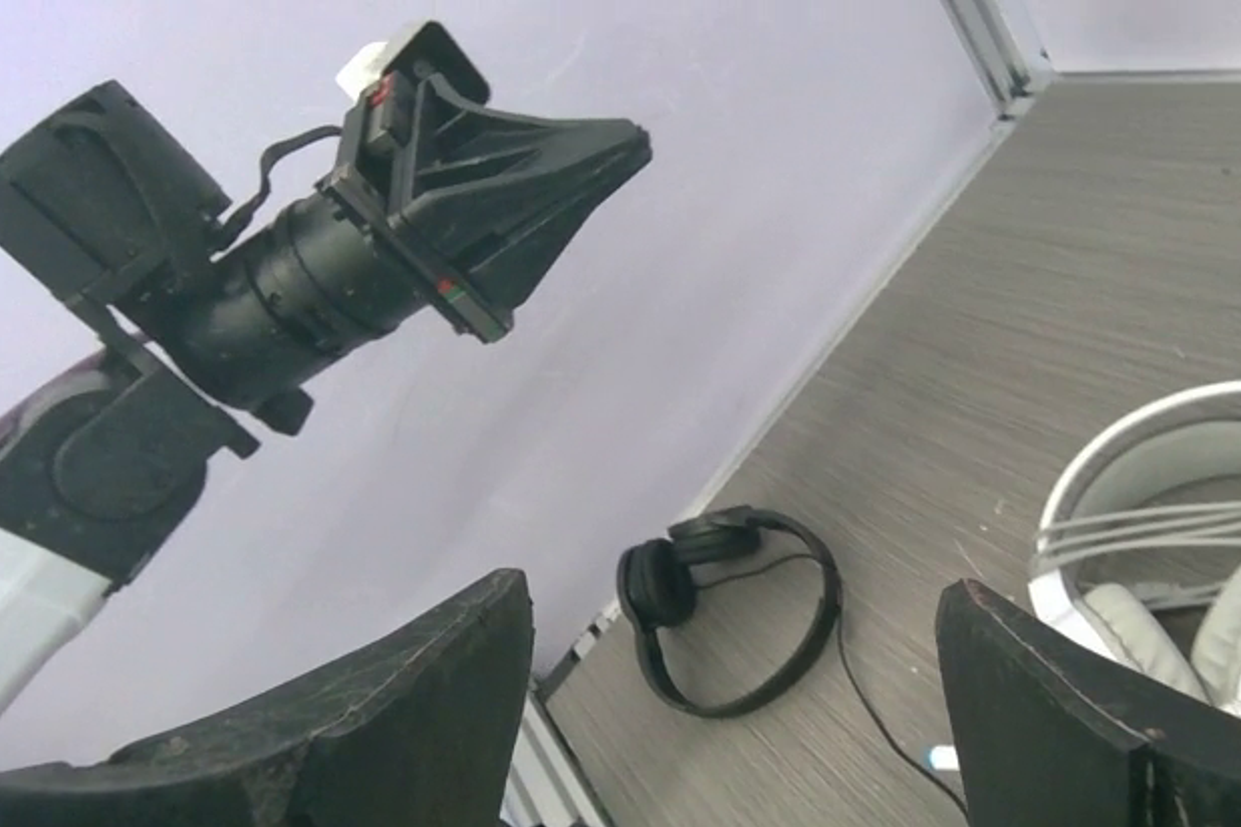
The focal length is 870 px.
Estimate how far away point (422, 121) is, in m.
0.323
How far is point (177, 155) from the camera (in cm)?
32.2
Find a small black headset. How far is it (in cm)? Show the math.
Pixel: (707, 540)
Opposite edges: (703, 514), (766, 703)
Span in pixels = sqrt((766 - 703)^2 + (703 - 514)^2) = 199 px
Real span ≈ 14.7 cm
Distance from the camera = focal length * real span / span in pixels = 870 * 14.7 / 199 = 64.3 cm
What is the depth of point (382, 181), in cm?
31.3
